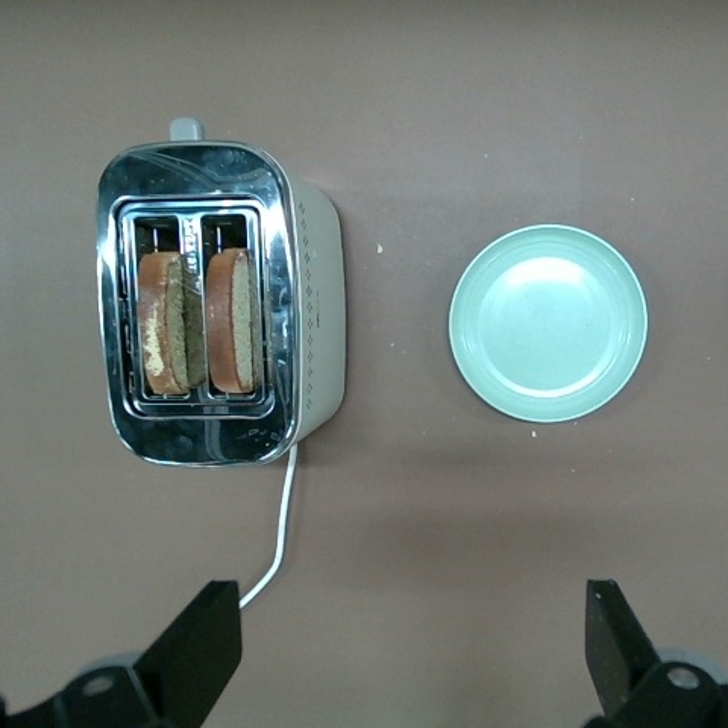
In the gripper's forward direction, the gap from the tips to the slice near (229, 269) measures 25 cm.
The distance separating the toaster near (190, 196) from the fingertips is 38 cm.
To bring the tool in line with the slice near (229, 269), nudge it left.
